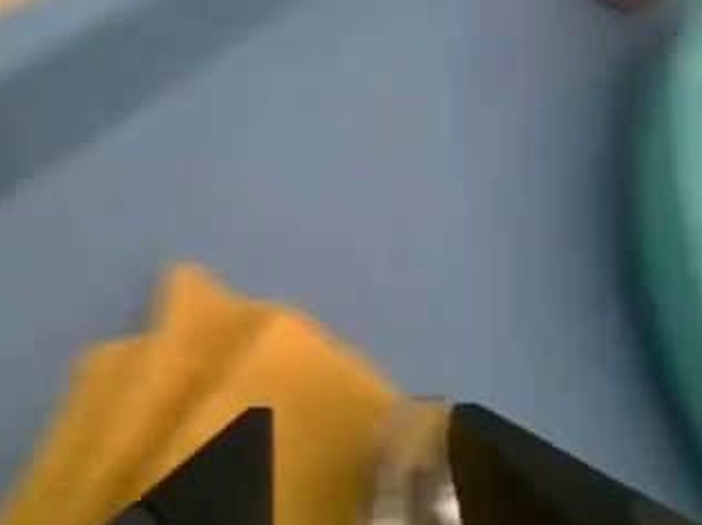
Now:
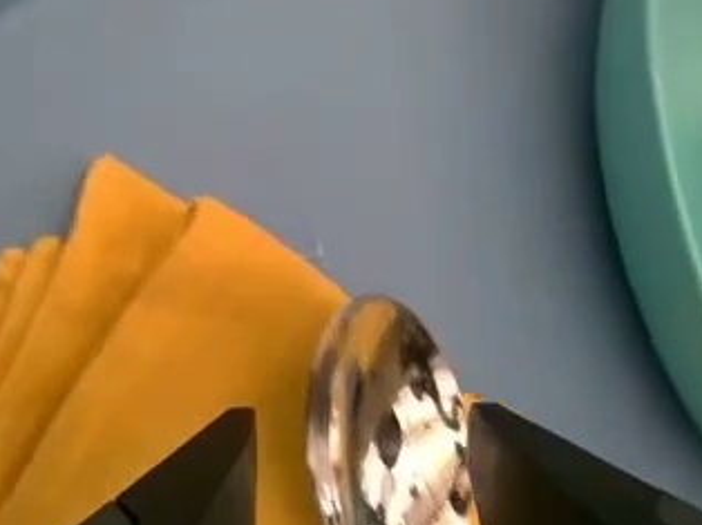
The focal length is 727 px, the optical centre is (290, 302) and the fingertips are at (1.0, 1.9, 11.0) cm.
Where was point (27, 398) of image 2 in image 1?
[101, 481]
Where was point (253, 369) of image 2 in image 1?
[310, 462]
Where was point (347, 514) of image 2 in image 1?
out of view
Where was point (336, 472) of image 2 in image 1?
out of view
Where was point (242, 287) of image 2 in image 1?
[303, 384]
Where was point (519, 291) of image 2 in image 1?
[569, 398]
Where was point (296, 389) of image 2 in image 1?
[350, 484]
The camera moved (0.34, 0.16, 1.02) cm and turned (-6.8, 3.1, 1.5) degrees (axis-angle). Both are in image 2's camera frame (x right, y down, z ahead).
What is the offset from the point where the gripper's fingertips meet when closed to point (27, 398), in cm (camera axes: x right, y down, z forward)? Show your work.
Same point in image 1: (101, 481)
Lens distortion: small
With the camera's turn undone = (101, 481) rotated by (6.8, -3.1, -1.5) degrees = (67, 399)
Disparity in x = 67 - 27 = 40 px
Pixels from centre = 67 - 290 = -223 px
Depth = (focal length × move right - pixels from centre × move ahead) / disparity = (727 × 0.34 - (-223) × 1.02) / 40 = (247.18 - (-227.46)) / 40 = 474.64 / 40 = 11.9 cm
Right of the camera = (x - centre x) × depth / focal length = (27 - 290) × 11.9 / 727 = -4.3 cm
Down from the camera = (y - centre y) × depth / focal length = (398 - 302) × 11.9 / 727 = 1.6 cm
From the fingertips = (right, down, depth) - fingertips = (-4.3, 1.6, 11.9) - (1.0, 1.9, 11.0) = (-5.3, -0.3, 0.9) cm
Would the fingertips close on that exact spot? no
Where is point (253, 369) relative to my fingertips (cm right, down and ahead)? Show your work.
Same point in image 1: (310, 462)
Lens distortion: small
With the camera's turn undone = (310, 462) rotated by (6.8, -3.1, -1.5) degrees = (274, 373)
Disparity in x = 274 - 253 = 21 px
Pixels from centre = 274 - 290 = -16 px
Depth = (focal length × move right - pixels from centre × move ahead) / disparity = (727 × 0.34 - (-16) × 1.02) / 21 = (247.18 - (-16.32)) / 21 = 263.5 / 21 = 12.5 cm
Right of the camera = (x - centre x) × depth / focal length = (253 - 290) × 12.5 / 727 = -0.6 cm
Down from the camera = (y - centre y) × depth / focal length = (369 - 302) × 12.5 / 727 = 1.2 cm
From the fingertips = (right, down, depth) - fingertips = (-0.6, 1.2, 12.5) - (1.0, 1.9, 11.0) = (-1.6, -0.7, 1.5) cm
Would the fingertips close on that exact spot? no
